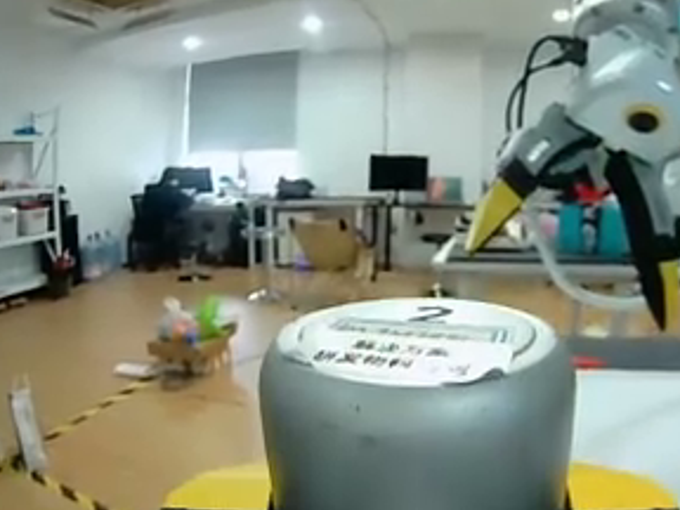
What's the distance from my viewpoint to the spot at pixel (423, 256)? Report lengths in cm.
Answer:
Approximately 490.7 centimetres.
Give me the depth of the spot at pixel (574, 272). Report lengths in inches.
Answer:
It's roughly 52.8 inches from the lens.
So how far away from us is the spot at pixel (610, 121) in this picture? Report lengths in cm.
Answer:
About 29.0 centimetres from the camera.
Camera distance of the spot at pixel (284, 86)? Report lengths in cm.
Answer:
Looks like 529.2 centimetres.
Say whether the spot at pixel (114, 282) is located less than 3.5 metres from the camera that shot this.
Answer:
no
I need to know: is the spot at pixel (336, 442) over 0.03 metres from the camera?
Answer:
yes
